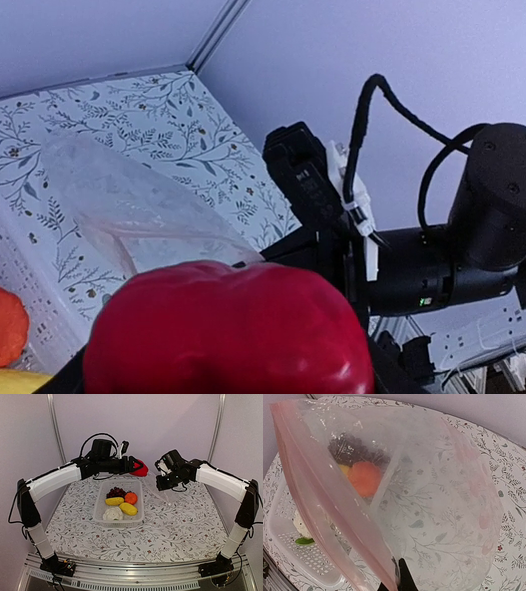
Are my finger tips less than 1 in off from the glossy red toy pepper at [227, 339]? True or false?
False
